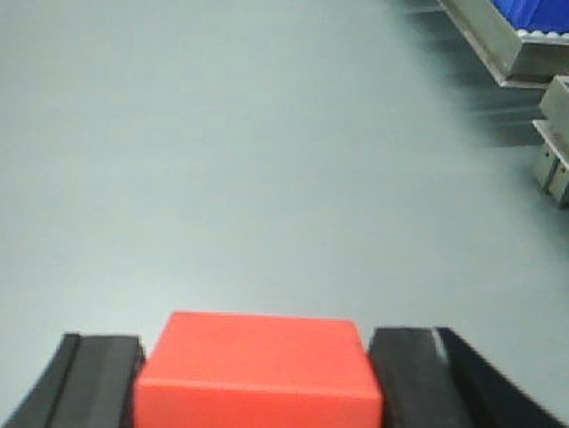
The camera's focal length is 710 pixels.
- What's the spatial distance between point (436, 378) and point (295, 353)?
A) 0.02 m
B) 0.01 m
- A) 0.02 m
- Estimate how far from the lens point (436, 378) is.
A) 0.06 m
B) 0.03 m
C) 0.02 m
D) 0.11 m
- D) 0.11 m
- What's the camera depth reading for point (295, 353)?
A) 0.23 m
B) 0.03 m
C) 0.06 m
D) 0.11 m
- D) 0.11 m
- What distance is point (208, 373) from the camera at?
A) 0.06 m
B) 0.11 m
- B) 0.11 m
